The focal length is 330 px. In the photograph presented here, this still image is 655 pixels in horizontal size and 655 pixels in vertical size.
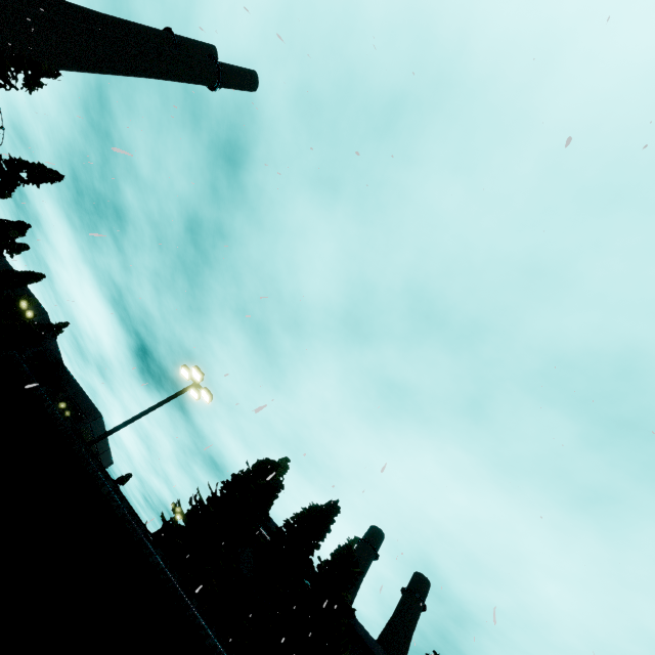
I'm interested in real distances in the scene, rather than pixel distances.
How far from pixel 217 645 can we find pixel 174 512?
2137 cm

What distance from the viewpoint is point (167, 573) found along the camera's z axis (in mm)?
4734

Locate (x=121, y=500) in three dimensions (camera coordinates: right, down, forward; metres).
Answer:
(-3.25, 2.74, 5.17)

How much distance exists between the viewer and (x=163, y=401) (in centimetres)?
1616

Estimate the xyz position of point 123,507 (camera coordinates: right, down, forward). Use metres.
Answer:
(-3.20, 2.81, 5.12)

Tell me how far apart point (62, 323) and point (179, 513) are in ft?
143

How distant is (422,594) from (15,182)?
6735 cm

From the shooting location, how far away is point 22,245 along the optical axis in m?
61.4

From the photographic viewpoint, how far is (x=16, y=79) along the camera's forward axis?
3061 cm

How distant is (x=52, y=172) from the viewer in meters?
36.8

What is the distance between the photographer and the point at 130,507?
16.9ft

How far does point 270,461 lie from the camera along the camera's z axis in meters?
26.1

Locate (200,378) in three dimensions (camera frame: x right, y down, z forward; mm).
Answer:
(-6492, 2581, 16688)

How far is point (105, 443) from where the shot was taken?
75.8 m

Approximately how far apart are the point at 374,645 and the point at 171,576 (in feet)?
120

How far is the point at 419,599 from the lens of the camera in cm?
4031
